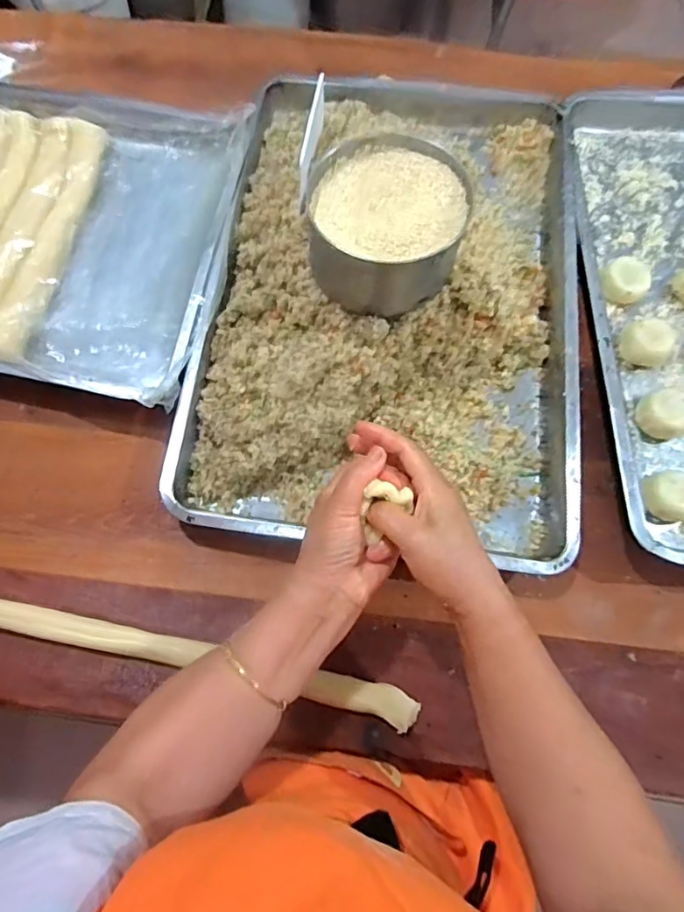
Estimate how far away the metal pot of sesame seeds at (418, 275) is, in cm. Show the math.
Opposite edges: (390, 134), (390, 318)
Physical size ~ 16.8 cm
Size in pixels = 318 - 134 = 184 px
Focal length ~ 540 px
Distance = focal length * physical size / size in pixels = 540 * 16.8 / 184 = 49.3 cm
